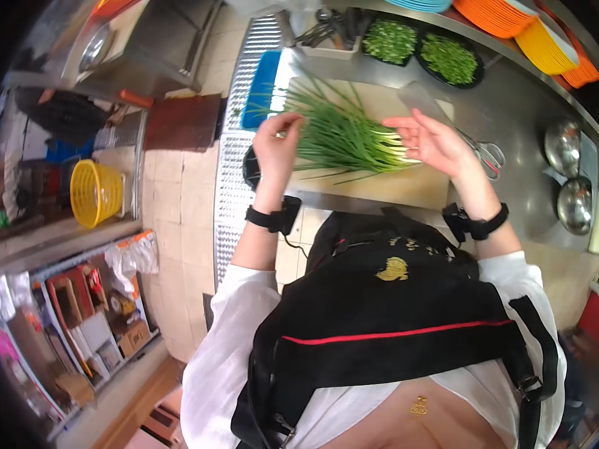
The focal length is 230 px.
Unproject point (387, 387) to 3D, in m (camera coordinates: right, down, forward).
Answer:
(0.064, 0.125, 0.132)

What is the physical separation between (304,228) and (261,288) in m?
1.03

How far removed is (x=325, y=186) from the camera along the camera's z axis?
541mm

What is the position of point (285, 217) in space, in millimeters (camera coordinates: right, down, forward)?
(-24, -12, 412)

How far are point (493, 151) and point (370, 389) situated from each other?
2.141 ft

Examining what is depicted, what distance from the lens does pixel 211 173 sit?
137.3 cm

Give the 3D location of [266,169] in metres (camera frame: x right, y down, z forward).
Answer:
(-0.050, -0.083, 0.339)

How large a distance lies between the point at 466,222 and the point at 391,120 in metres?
0.20

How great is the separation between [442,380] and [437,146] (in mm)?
301

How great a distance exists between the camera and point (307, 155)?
519mm

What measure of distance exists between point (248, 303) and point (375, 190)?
36.3 cm

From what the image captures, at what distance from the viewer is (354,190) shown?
0.51 meters

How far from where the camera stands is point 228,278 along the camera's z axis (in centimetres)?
36.7

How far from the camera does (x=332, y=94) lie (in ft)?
1.55

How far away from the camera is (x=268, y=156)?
328 mm

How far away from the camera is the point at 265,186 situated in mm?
346

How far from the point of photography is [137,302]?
1.45 m
